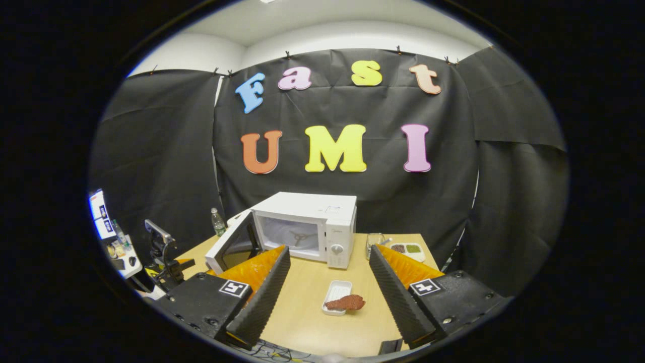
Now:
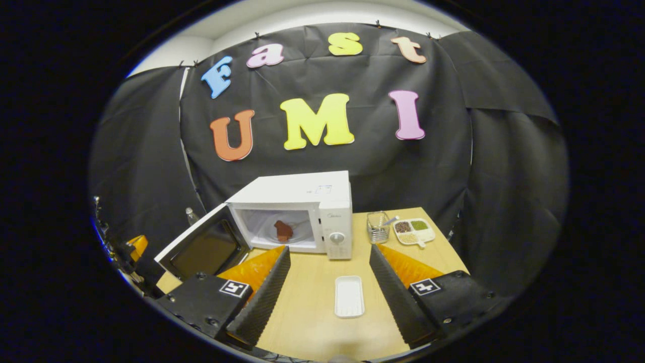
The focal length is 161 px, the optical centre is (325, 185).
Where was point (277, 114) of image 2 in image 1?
[302, 138]
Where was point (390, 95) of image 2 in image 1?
[402, 128]
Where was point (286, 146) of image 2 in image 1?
[307, 168]
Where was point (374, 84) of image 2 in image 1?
[389, 116]
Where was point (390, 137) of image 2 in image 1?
[399, 168]
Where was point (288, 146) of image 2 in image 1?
[308, 169]
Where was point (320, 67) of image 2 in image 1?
[343, 97]
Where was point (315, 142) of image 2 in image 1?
[332, 167]
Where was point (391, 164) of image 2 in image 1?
[397, 192]
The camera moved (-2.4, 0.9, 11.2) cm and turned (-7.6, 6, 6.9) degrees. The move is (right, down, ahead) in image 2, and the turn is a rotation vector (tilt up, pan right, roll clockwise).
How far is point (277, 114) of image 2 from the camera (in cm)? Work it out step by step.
Match in image 1: (302, 138)
Lens distortion: too large to triangulate
Estimated depth ~ 73.9 cm
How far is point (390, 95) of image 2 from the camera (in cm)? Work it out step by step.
Match in image 1: (402, 128)
Lens distortion: too large to triangulate
Estimated depth ~ 65.1 cm
